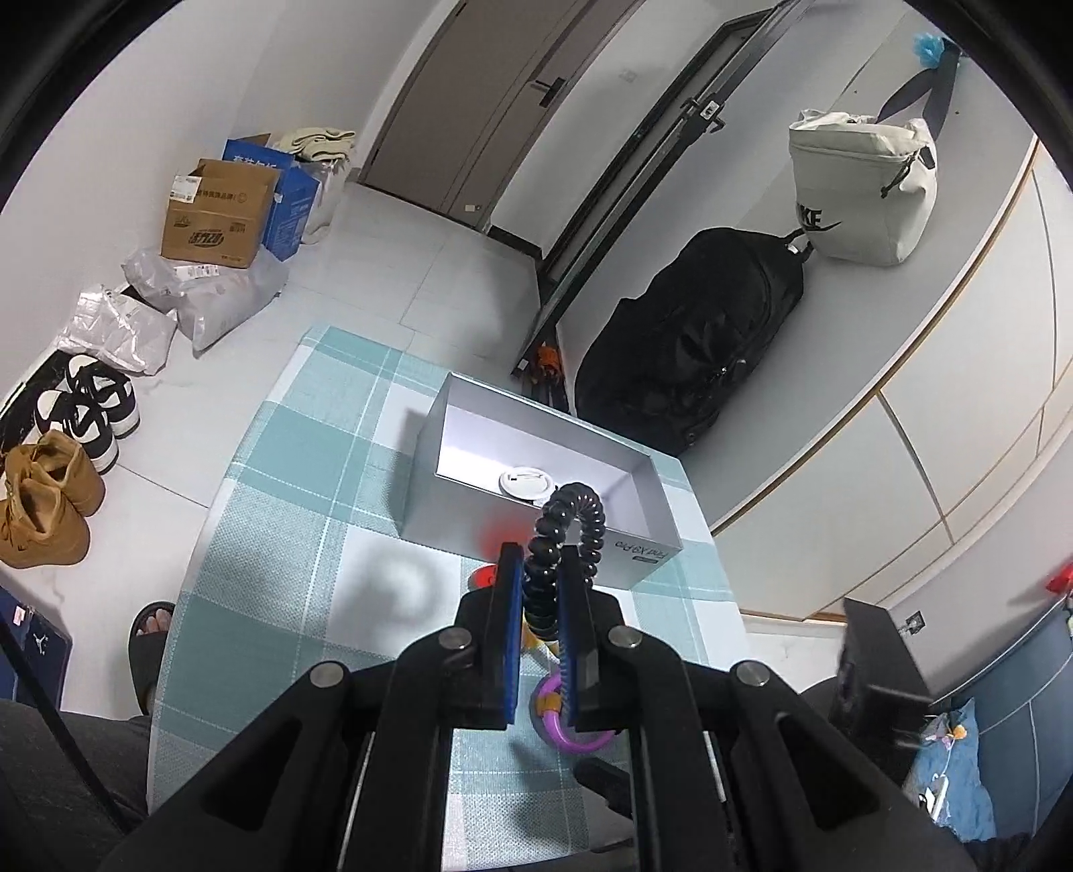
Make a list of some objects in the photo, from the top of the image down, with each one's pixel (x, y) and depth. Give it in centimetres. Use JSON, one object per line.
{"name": "white plastic bag", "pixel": [332, 176], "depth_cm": 100.8}
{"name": "blue box", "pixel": [296, 192], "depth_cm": 84.9}
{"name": "black backpack", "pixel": [667, 360], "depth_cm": 57.3}
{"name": "gray open box", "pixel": [473, 432], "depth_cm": 30.6}

